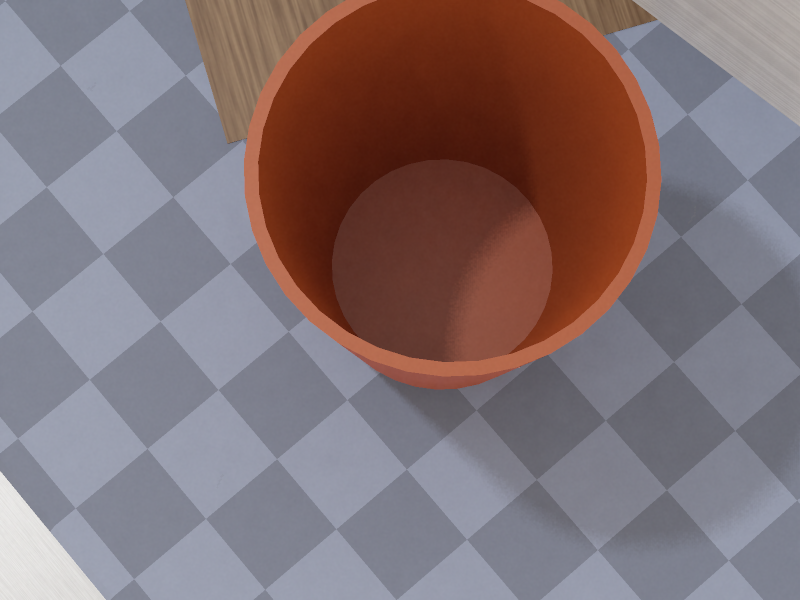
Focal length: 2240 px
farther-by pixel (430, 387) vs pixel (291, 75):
7.1 centimeters.
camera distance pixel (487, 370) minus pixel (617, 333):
-10.0 centimeters.
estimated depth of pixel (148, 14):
57.5 centimeters.
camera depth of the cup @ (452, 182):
56.2 centimeters.
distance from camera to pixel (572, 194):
52.9 centimeters.
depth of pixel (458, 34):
49.7 centimeters.
